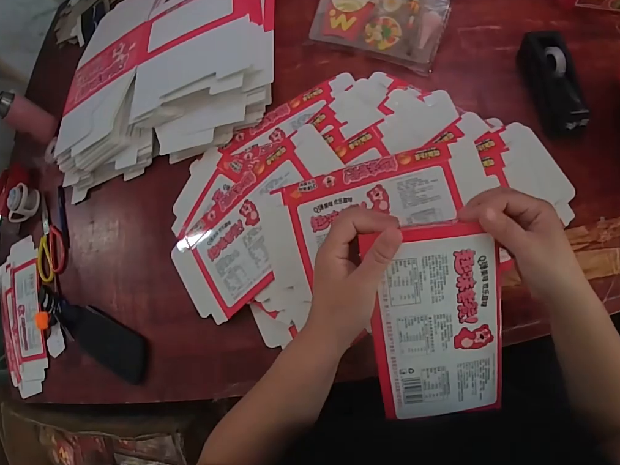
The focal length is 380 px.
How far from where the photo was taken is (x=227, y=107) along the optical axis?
0.526 metres

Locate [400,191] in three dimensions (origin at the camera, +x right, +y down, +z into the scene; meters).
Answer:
(0.107, -0.049, 0.437)

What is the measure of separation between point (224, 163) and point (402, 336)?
0.364m

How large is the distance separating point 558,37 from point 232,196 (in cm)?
50.4

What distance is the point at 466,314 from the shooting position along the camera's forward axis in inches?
12.14

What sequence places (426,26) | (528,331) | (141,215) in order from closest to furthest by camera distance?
(528,331) → (426,26) → (141,215)

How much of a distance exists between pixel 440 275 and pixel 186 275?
14.67 inches

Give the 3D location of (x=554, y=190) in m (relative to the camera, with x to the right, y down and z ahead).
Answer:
(0.299, -0.057, 0.395)

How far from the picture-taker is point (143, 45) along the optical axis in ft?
1.911

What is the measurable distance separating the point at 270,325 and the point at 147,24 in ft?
1.921

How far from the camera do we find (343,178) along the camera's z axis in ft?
1.493

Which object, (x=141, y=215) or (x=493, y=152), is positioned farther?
(x=141, y=215)

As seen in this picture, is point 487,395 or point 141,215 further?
point 141,215

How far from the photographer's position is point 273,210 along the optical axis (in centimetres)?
47.5

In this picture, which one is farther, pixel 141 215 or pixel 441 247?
pixel 141 215

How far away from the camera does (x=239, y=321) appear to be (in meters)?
0.498

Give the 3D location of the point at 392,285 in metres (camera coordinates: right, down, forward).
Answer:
(0.071, 0.046, 0.319)

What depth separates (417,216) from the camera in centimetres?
42.8

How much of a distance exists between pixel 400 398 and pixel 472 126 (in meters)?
0.343

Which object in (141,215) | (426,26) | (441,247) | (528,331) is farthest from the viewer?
(141,215)

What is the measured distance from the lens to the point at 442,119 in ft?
1.476

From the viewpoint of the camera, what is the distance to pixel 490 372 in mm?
318

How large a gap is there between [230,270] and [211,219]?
81mm
